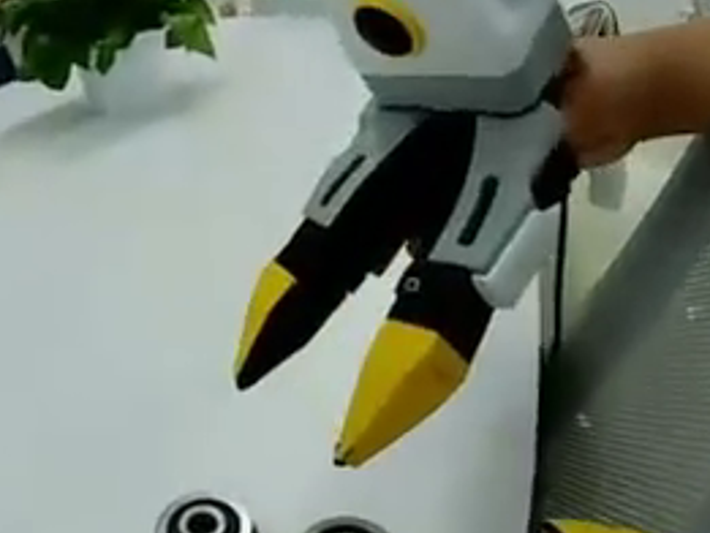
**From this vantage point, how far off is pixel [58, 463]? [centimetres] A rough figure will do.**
26 centimetres, roughly.

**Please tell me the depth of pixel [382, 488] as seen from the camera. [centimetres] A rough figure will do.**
About 26 centimetres from the camera.

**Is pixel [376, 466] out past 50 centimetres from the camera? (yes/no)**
no

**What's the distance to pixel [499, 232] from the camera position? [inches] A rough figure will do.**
It's 7 inches away.

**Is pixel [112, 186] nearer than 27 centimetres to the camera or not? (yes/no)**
no

